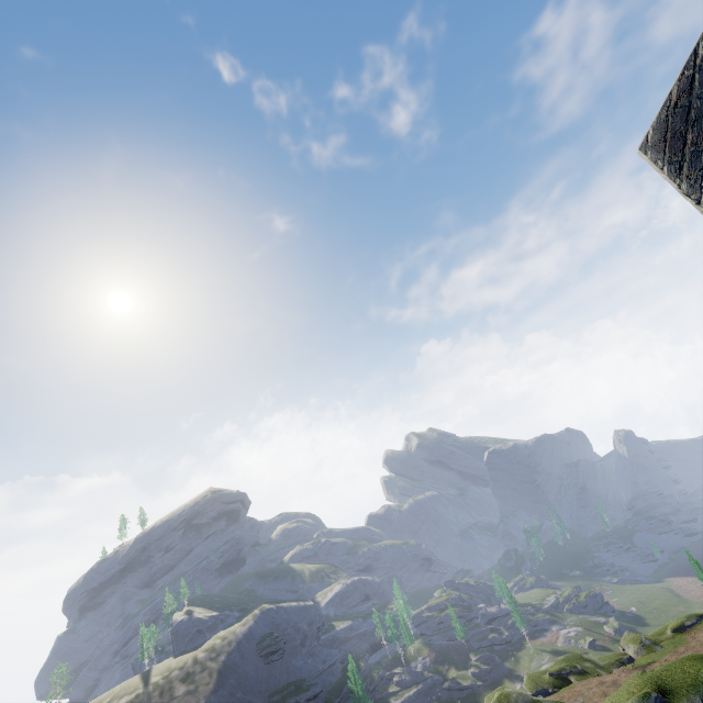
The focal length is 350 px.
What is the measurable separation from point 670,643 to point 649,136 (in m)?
72.9

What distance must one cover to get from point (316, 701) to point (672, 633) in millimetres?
71992

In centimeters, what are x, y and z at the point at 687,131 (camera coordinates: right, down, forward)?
(324, -213, 339)

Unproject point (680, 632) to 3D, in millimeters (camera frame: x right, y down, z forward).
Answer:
(46036, 39273, 49188)

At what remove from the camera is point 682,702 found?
23750mm

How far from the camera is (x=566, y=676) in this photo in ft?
147

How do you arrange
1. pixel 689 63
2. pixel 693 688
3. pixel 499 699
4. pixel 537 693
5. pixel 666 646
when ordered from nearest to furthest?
pixel 689 63 → pixel 693 688 → pixel 499 699 → pixel 537 693 → pixel 666 646

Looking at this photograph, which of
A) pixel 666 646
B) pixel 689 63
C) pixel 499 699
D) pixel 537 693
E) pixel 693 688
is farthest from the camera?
pixel 666 646

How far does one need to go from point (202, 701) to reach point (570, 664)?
74568 millimetres

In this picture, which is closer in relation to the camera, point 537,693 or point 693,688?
point 693,688

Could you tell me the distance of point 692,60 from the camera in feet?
10.8

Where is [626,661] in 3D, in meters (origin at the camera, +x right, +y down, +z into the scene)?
(36.69, 41.38, 46.88)

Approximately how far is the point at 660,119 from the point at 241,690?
371 ft

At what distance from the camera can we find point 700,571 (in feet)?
252

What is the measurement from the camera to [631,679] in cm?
2650

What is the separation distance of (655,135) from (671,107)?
0.24 meters

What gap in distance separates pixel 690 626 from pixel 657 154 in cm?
7591

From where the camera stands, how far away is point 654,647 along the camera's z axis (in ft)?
156

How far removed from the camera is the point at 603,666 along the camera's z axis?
4619 centimetres

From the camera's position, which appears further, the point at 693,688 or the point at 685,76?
the point at 693,688

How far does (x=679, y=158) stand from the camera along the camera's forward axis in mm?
3471

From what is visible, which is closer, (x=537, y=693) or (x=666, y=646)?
(x=537, y=693)

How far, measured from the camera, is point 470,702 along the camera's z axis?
259 ft
